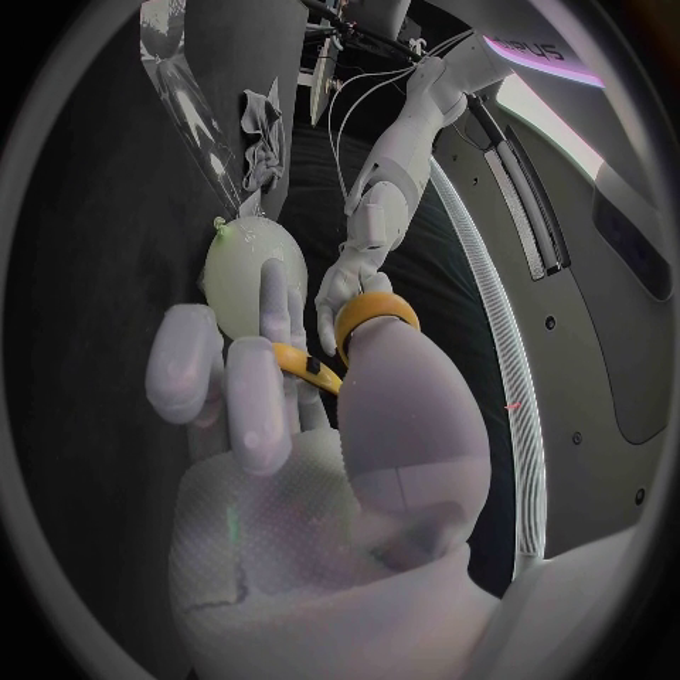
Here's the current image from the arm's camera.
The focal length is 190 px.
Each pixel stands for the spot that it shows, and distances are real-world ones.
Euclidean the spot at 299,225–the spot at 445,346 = 1.071 metres
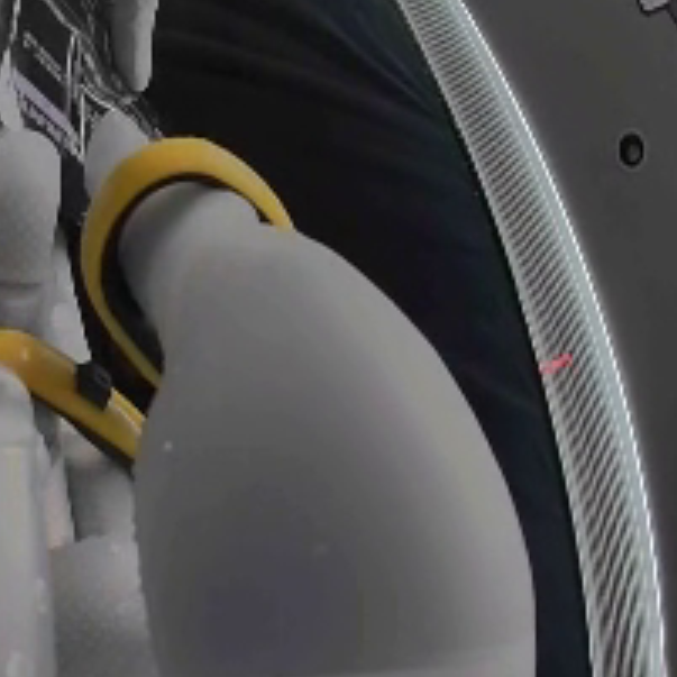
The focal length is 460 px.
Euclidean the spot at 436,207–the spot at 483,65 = 0.507 metres
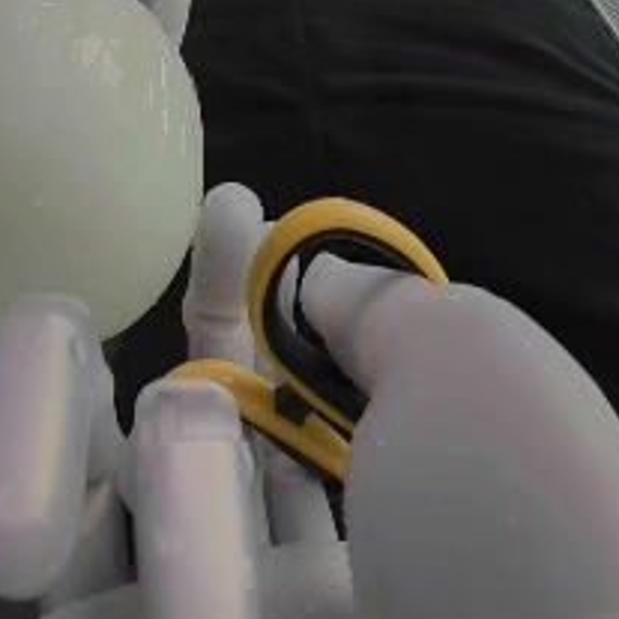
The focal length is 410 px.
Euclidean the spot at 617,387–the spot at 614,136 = 0.701 metres
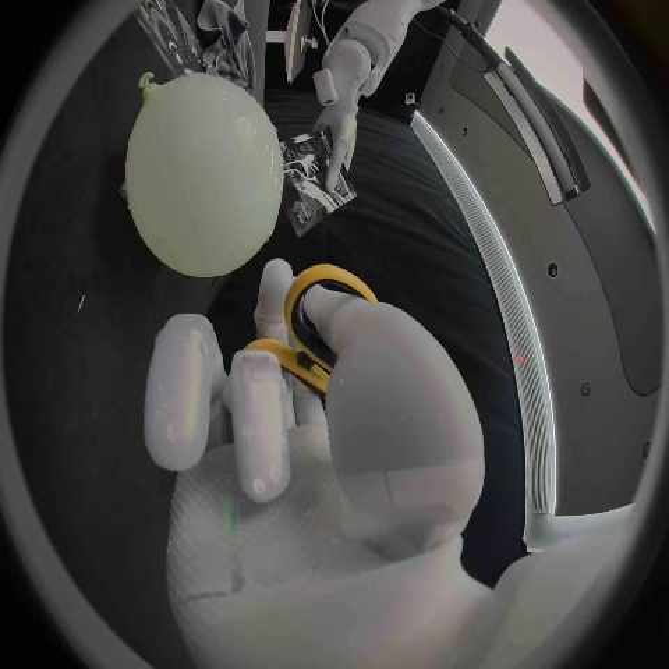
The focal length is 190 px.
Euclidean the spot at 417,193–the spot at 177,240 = 1.572 metres
